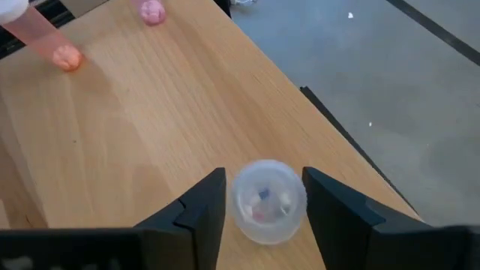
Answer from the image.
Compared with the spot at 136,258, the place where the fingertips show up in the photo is higher.
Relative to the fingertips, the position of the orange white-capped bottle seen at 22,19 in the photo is higher.
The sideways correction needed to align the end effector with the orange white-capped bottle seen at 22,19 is 158 millimetres left.
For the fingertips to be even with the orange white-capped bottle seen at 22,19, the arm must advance 81 millimetres.
